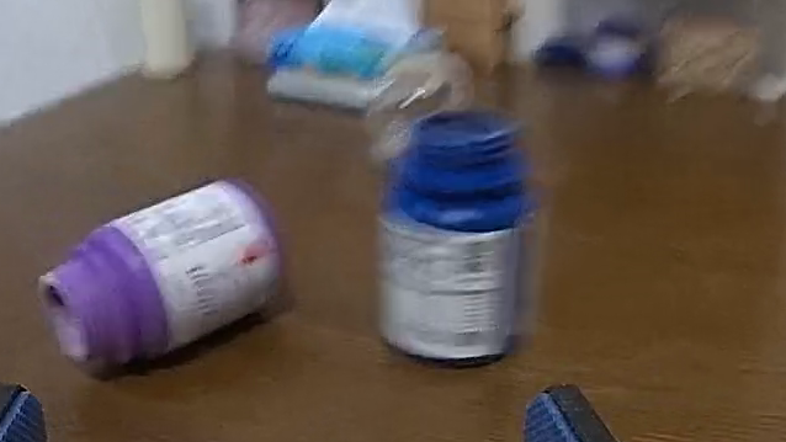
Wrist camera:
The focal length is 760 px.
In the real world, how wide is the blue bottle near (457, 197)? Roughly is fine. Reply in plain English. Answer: The blue bottle near (457, 197) measures 6 cm across.
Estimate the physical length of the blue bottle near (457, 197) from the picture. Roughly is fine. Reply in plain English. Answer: The longest visible dimension of the blue bottle near (457, 197) is 10 cm.
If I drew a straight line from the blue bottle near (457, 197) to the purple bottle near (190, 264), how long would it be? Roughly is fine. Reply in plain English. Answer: The real-world distance between the blue bottle near (457, 197) and the purple bottle near (190, 264) is approximately 11 cm.
